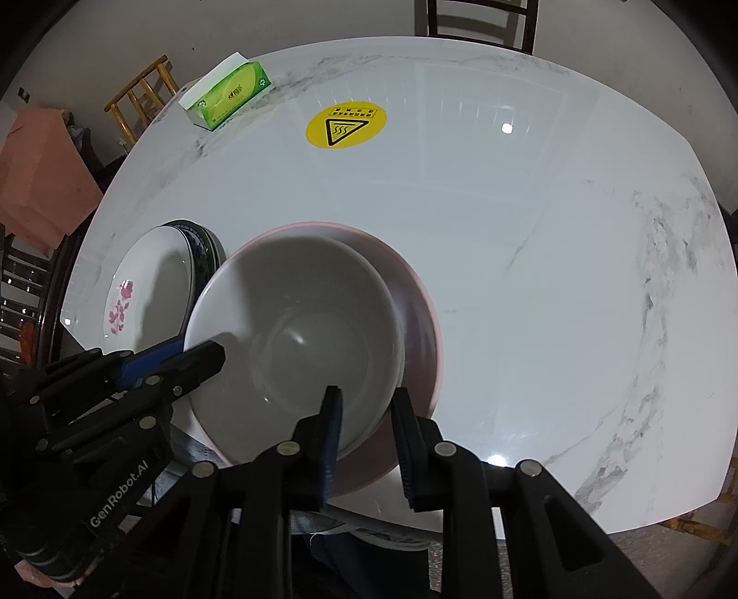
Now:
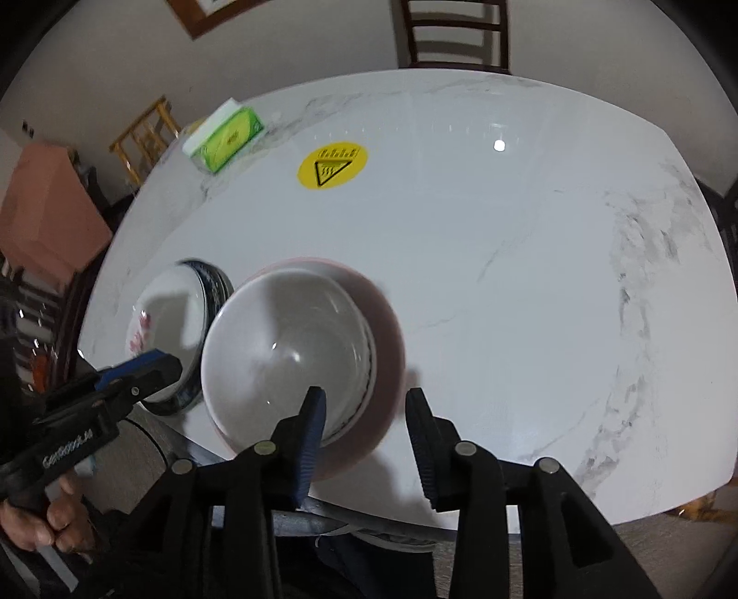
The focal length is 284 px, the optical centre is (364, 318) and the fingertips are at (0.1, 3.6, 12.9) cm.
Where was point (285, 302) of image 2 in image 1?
[289, 274]
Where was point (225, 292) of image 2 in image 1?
[216, 259]
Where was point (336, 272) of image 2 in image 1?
[352, 239]
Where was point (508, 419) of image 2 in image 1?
[519, 424]
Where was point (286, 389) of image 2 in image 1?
[286, 377]
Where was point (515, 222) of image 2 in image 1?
[537, 214]
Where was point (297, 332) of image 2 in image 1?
[301, 312]
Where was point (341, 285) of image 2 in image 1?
[360, 254]
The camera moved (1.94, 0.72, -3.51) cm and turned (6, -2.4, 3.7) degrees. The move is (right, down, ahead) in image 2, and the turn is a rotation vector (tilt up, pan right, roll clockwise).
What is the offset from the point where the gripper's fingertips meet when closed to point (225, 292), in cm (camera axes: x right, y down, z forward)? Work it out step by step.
Match in image 1: (216, 259)
Lens distortion: too large to triangulate
Estimated depth: about 28.0 cm
Right of the camera: about -14.9 cm
Down from the camera: about -2.8 cm
Offset = (right, down, depth) - fingertips = (-14.9, -2.8, 28.0) - (0.1, 3.6, 12.9) = (-15.0, -6.4, 15.1) cm
Would the fingertips close on that exact spot? no
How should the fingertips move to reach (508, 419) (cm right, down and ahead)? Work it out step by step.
Match in image 1: (519, 424)
Lens distortion: too large to triangulate
Estimated depth: about 19.8 cm
Right of the camera: about 11.7 cm
Down from the camera: about 8.2 cm
Offset = (right, down, depth) - fingertips = (11.7, 8.2, 19.8) - (0.1, 3.6, 12.9) = (11.6, 4.6, 6.9) cm
Would the fingertips close on that exact spot? no
